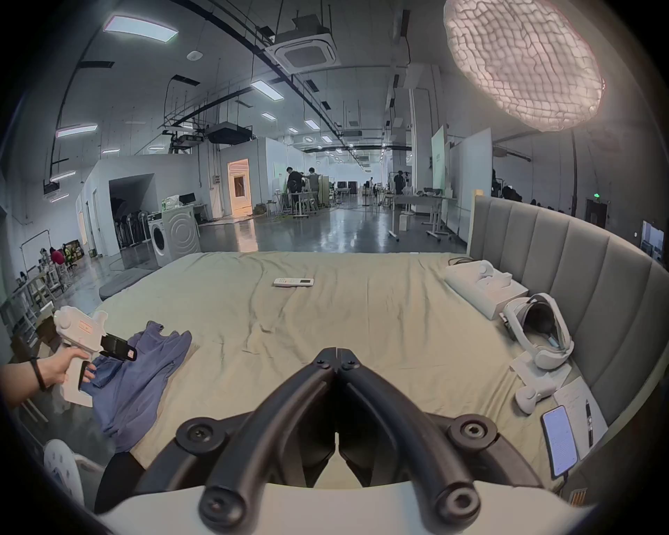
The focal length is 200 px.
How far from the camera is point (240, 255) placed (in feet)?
3.759

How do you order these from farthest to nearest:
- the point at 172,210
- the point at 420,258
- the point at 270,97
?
the point at 270,97
the point at 172,210
the point at 420,258

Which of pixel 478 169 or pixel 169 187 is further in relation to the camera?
pixel 169 187

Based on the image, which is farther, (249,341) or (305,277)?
(305,277)

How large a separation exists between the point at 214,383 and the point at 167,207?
2886 millimetres

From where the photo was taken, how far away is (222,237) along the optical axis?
4047 mm

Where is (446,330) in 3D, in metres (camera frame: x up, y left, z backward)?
(-0.170, -0.306, -0.472)

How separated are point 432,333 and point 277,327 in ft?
1.393

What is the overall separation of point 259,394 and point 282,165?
25.211ft

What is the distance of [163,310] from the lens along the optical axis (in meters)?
0.566

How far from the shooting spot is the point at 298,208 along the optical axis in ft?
19.376

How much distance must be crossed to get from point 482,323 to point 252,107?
835.2 cm

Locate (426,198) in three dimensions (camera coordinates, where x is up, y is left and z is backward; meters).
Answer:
(1.135, -1.505, -2.911)

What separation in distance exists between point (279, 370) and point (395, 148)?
23.440ft

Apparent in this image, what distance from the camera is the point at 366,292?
0.693m

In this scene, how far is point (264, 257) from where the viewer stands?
1072mm

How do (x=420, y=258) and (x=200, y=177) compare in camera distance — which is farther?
(x=200, y=177)

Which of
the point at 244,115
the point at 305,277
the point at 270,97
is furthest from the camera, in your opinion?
the point at 244,115

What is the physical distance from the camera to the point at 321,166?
6.346m

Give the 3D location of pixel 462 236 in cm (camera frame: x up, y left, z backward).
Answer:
(54.0, -221.2, -295.0)

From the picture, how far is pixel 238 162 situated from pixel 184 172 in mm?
2157

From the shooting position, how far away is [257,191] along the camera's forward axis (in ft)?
21.372

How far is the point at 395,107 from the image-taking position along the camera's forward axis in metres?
5.129
